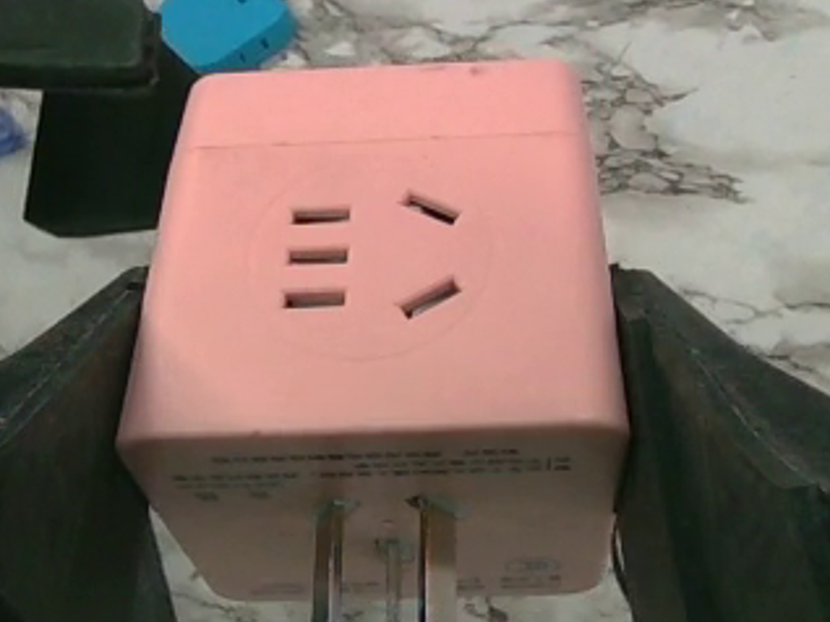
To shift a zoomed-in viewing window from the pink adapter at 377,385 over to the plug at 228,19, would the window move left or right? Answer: Left
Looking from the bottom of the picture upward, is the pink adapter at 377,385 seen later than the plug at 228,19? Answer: No
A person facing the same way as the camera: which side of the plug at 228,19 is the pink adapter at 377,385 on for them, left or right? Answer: Right
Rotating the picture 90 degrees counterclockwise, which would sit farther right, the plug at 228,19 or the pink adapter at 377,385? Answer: The pink adapter
